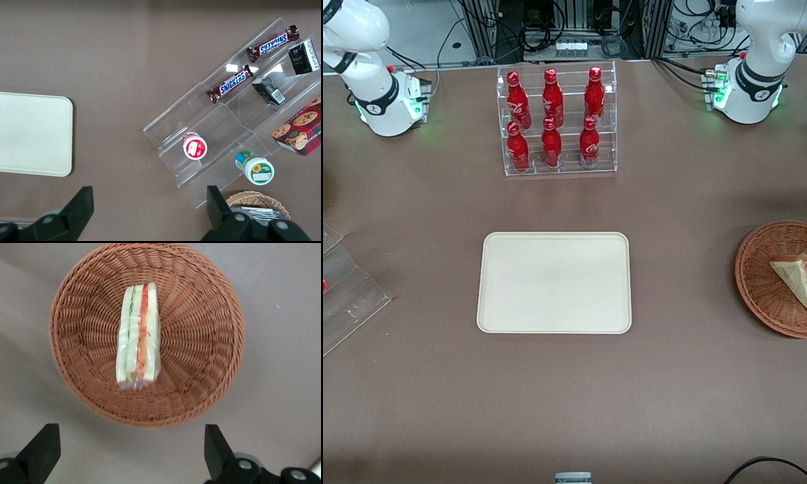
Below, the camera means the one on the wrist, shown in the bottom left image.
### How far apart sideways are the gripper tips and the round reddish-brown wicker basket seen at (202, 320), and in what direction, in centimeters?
9.3 cm to the right.

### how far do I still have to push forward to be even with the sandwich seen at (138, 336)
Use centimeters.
17.0 cm from the fingertips.

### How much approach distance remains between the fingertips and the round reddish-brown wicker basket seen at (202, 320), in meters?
It's 0.238 m.

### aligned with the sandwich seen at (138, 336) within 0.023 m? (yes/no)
No

